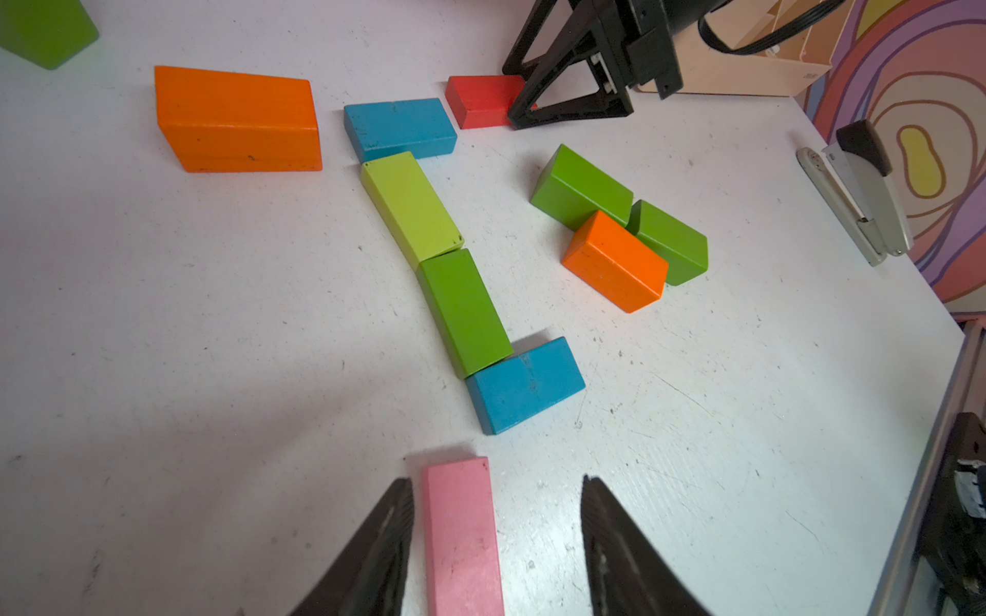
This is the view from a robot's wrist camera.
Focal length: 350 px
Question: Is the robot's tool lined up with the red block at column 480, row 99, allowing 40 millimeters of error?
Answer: No

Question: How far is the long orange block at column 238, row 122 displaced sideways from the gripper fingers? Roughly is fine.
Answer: 11 centimeters to the left

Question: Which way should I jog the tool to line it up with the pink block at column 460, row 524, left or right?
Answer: Left

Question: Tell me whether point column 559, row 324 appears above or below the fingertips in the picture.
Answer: Above

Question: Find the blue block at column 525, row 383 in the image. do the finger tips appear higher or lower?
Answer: Lower

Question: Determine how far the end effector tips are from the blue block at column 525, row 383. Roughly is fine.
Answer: 8 centimeters

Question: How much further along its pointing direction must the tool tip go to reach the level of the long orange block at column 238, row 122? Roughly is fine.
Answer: 11 centimeters

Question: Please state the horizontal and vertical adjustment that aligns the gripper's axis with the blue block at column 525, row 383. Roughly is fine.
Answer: 2 centimeters to the right / 3 centimeters down

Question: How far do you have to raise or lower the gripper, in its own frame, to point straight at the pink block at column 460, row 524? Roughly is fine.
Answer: 6 centimeters down

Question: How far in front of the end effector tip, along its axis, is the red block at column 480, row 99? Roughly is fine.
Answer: 20 centimeters

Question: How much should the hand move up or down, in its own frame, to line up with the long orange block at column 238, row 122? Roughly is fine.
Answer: 9 centimeters up

